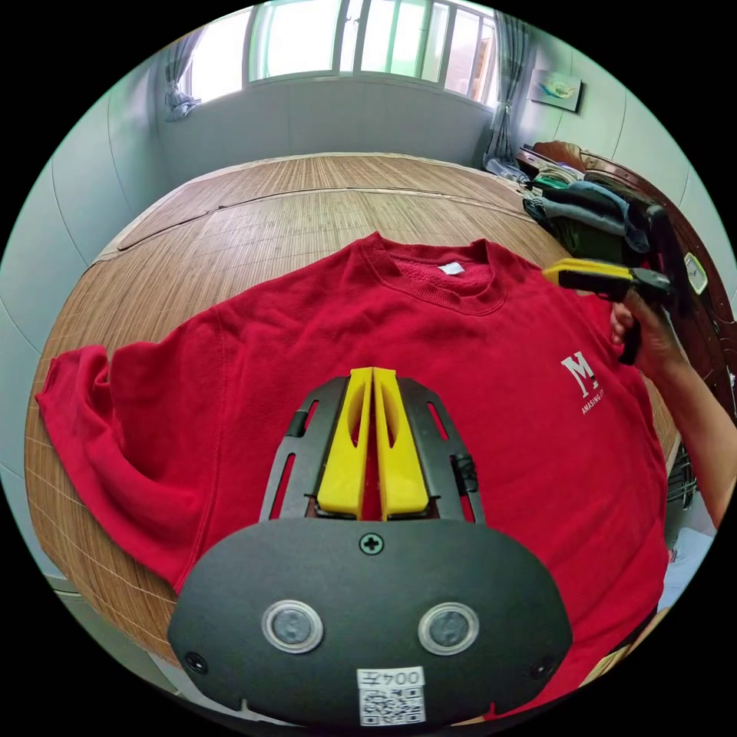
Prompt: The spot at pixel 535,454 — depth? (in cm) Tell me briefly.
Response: Looks like 15.0 centimetres.

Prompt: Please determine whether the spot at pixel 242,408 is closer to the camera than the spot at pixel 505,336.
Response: yep

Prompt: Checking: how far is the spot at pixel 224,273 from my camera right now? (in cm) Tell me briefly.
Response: Maybe 23.8 centimetres.

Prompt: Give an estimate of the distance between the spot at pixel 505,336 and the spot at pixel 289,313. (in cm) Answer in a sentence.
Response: It comes to 23.2 centimetres.

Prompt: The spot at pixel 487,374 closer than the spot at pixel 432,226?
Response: yep

